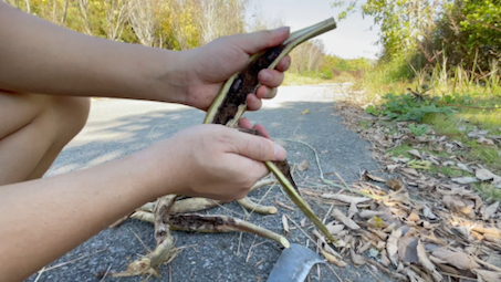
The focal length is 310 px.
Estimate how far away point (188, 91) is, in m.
0.519
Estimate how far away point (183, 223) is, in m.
0.443
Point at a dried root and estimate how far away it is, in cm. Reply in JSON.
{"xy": [212, 225], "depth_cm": 43.8}
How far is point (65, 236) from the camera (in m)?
0.266
